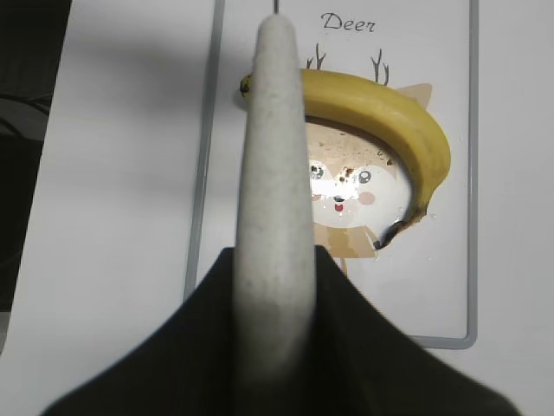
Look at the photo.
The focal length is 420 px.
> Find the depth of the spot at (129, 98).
Around 34.7 cm.
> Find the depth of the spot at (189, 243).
Around 33.1 cm.
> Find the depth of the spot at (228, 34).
Around 35.4 cm.
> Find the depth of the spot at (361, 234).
Around 33.2 cm.
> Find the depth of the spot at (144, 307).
Around 32.4 cm.
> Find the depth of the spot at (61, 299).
Around 32.4 cm.
